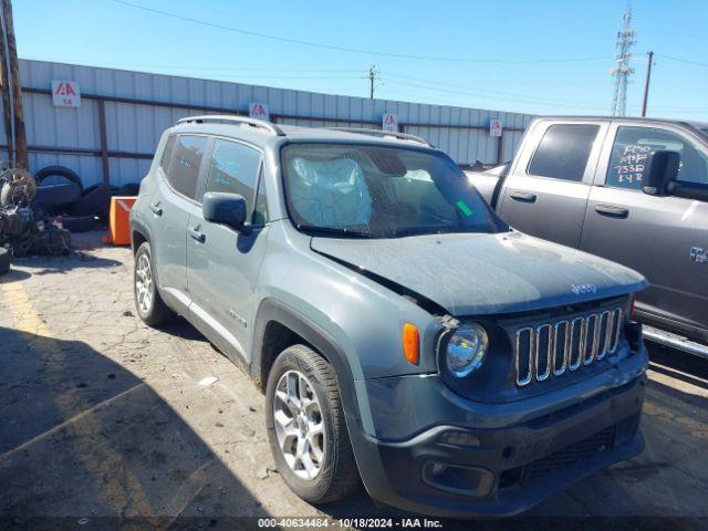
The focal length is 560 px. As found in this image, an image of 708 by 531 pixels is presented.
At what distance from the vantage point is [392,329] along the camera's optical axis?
7.75ft

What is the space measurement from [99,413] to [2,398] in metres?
0.74

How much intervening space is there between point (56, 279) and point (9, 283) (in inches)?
20.8

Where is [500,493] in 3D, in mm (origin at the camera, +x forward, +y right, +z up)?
(2379, 619, -964)

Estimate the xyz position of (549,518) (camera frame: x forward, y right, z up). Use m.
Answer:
(2.90, 1.00, -1.30)

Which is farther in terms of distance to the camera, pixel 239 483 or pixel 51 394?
pixel 51 394

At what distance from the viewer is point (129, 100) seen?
42.9ft

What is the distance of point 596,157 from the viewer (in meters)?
5.10

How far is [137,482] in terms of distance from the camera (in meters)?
3.05

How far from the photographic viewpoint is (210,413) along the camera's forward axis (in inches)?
151

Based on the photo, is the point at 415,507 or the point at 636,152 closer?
the point at 415,507

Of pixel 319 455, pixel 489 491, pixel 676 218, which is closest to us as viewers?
pixel 489 491

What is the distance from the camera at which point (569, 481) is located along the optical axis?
256 cm

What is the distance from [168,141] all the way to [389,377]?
3.74 meters

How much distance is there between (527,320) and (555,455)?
0.67 meters

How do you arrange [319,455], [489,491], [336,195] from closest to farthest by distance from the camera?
[489,491], [319,455], [336,195]

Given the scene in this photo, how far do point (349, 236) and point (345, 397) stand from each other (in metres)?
1.01

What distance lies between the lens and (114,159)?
1314 centimetres

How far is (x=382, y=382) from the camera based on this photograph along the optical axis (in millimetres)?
2352

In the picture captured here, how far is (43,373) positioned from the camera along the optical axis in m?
4.32

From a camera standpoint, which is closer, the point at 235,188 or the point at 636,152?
the point at 235,188

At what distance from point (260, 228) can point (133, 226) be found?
266cm

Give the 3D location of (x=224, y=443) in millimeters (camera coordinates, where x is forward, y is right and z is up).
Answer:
(3463, -799, -1091)
